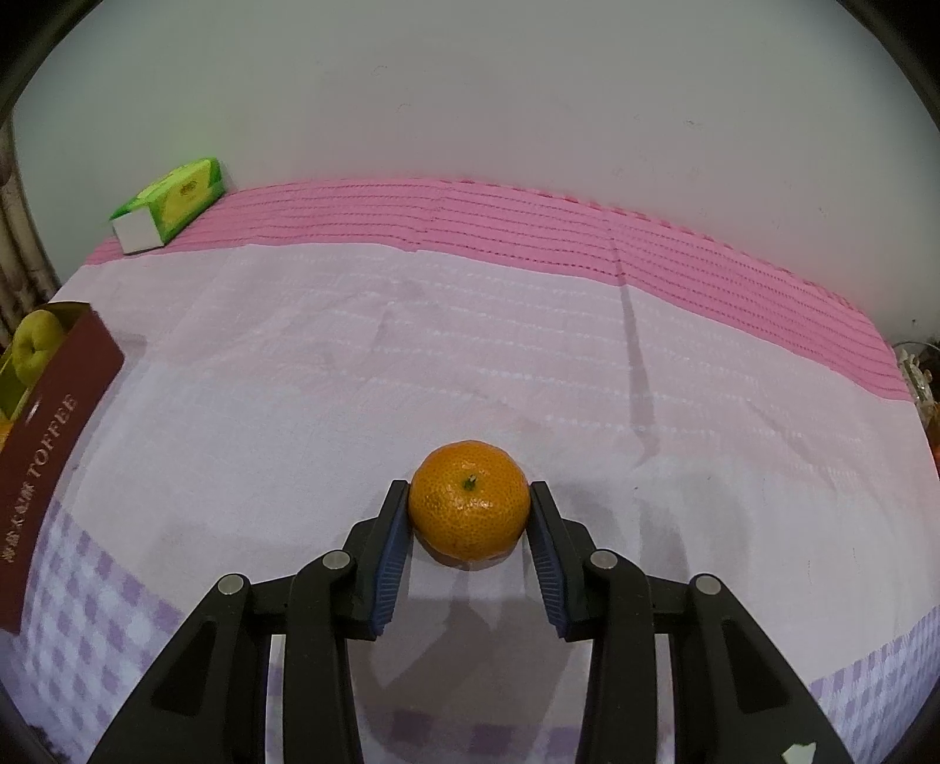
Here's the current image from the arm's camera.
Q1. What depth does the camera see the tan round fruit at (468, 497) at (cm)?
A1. 9.9 centimeters

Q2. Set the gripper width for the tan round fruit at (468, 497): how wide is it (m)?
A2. 0.036 meters

